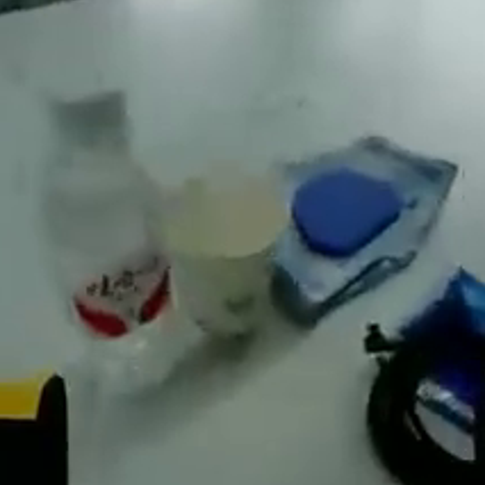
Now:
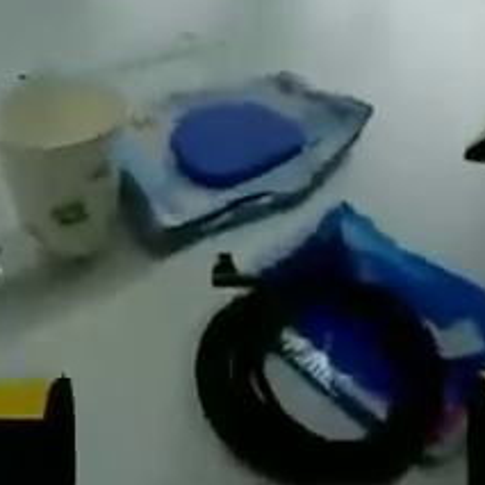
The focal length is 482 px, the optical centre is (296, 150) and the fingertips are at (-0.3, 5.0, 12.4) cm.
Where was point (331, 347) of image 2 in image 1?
[459, 389]
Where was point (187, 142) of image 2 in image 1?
[307, 216]
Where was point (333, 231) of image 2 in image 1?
[456, 295]
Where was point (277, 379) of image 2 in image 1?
[423, 423]
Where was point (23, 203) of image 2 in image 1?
[190, 296]
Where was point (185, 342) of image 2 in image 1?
[346, 402]
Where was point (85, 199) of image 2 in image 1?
[254, 290]
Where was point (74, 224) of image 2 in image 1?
[239, 310]
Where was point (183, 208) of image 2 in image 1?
[323, 283]
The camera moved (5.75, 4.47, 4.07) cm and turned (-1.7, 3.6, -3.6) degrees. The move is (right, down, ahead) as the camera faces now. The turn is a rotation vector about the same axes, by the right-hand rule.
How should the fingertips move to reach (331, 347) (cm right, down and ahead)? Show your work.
Same point in image 1: (459, 389)
Lens distortion: too large to triangulate
Depth by eye ≈ 21.9 cm
Right of the camera ≈ 1.7 cm
Down from the camera ≈ 9.5 cm
From the fingertips = (right, down, depth) − fingertips = (1.7, 9.5, 21.9) − (-0.3, 5.0, 12.4) = (2.0, 4.5, 9.5) cm
Would closing now pinch that exact spot? no
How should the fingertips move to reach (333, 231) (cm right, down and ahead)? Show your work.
Same point in image 1: (456, 295)
Lens distortion: too large to triangulate
Depth by eye ≈ 24.0 cm
Right of the camera = (x − centre x) × depth / focal length = (333 − 296) × 24.0 / 482 = 1.8 cm
Down from the camera = (y − centre y) × depth / focal length = (231 − 150) × 24.0 / 482 = 4.0 cm
From the fingertips = (right, down, depth) − fingertips = (1.8, 4.0, 24.0) − (-0.3, 5.0, 12.4) = (2.1, -1.0, 11.6) cm
Would closing now pinch that exact spot? no
